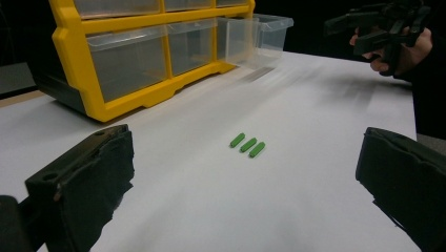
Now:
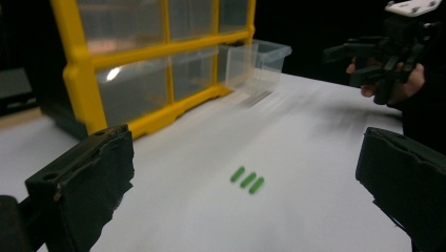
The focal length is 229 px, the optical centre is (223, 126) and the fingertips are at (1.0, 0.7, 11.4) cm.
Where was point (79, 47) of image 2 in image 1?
[67, 7]
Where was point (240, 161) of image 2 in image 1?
[240, 129]
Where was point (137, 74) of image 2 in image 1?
[131, 42]
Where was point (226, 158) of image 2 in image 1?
[226, 126]
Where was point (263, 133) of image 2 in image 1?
[265, 104]
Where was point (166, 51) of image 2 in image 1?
[162, 21]
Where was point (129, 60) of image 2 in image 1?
[123, 27]
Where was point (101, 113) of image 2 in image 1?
[95, 81]
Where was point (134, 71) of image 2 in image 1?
[128, 40]
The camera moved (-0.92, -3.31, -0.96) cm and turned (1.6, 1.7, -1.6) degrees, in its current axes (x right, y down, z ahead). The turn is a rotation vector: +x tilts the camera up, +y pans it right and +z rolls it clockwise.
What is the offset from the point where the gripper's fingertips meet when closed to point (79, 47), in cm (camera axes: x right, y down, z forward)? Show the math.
Same point in image 1: (67, 7)
Lens distortion: small
Corrected for the turn = (67, 7) rotated by (-1.6, -1.7, 1.6) degrees = (63, 8)
Shift in y = 8 - 47 = -39 px
Pixels from centre = 8 - 126 = -118 px
Depth = (focal length * move down - pixels from centre * move ahead) / shift = (229 * (-3.31) - (-118) * (-0.96)) / (-39) = (-757.99 - 113.28) / (-39) = -871.27 / (-39) = 22.3 cm
Right of the camera = (x - centre x) * depth / focal length = (79 - 223) * 22.3 / 229 = -14.0 cm
Down from the camera = (y - centre y) * depth / focal length = (47 - 126) * 22.3 / 229 = -7.7 cm
From the fingertips = (right, down, depth) - fingertips = (-14.0, -7.7, 22.3) - (1.0, 0.7, 11.4) = (-15.0, -8.4, 10.9) cm
Is that point where the fingertips would close? no
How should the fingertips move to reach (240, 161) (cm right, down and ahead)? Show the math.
Same point in image 1: (240, 129)
Lens distortion: small
Corrected for the turn = (240, 129) rotated by (-1.6, -1.7, 1.6) degrees = (233, 136)
Shift in y = 136 - 161 = -25 px
Pixels from centre = 136 - 126 = 10 px
Depth = (focal length * move down - pixels from centre * move ahead) / shift = (229 * (-3.31) - 10 * (-0.96)) / (-25) = (-757.99 - (-9.6)) / (-25) = -748.39 / (-25) = 29.9 cm
Right of the camera = (x - centre x) * depth / focal length = (240 - 223) * 29.9 / 229 = 2.2 cm
Down from the camera = (y - centre y) * depth / focal length = (161 - 126) * 29.9 / 229 = 4.6 cm
From the fingertips = (right, down, depth) - fingertips = (2.2, 4.6, 29.9) - (1.0, 0.7, 11.4) = (1.2, 3.9, 18.5) cm
Is that point where the fingertips would close? no
